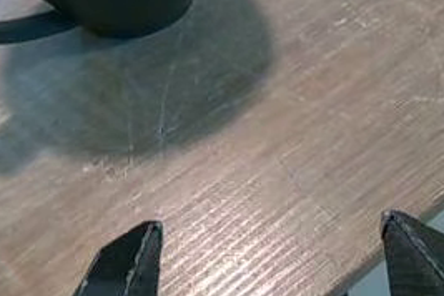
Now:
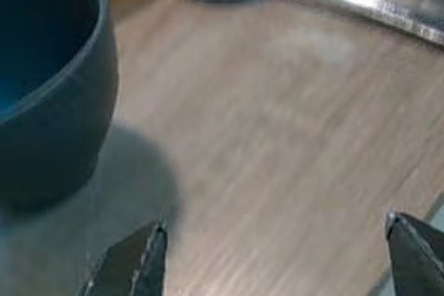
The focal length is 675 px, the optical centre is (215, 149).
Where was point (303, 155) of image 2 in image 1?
[412, 37]
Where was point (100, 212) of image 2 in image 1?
[186, 51]
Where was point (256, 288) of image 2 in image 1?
[341, 154]
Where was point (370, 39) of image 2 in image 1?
out of view
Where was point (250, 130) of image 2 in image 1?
[358, 3]
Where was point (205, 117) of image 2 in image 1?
out of view
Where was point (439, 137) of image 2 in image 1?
out of view
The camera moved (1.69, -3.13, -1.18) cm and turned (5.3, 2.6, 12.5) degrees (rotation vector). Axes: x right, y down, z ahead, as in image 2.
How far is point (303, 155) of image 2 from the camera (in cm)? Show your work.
In image 1: (412, 37)
Lens distortion: small
Without the rotation = (412, 37) rotated by (-5.3, -2.6, -12.5) degrees = (356, 65)
Shift in y = 65 - 155 = -90 px
Pixels from centre = 65 - 149 = -84 px
Depth = (focal length * move down - pixels from centre * move ahead) / shift = (675 * (-3.13) - (-84) * (-1.18)) / (-90) = (-2112.75 - 99.12) / (-90) = -2211.87 / (-90) = 24.6 cm
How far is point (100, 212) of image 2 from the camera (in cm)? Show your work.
In image 1: (186, 51)
Lens distortion: small
Without the rotation = (186, 51) rotated by (-5.3, -2.6, -12.5) degrees = (142, 125)
Shift in y = 125 - 212 = -87 px
Pixels from centre = 125 - 149 = -24 px
Depth = (focal length * move down - pixels from centre * move ahead) / shift = (675 * (-3.13) - (-24) * (-1.18)) / (-87) = (-2112.75 - 28.32) / (-87) = -2141.07 / (-87) = 24.6 cm
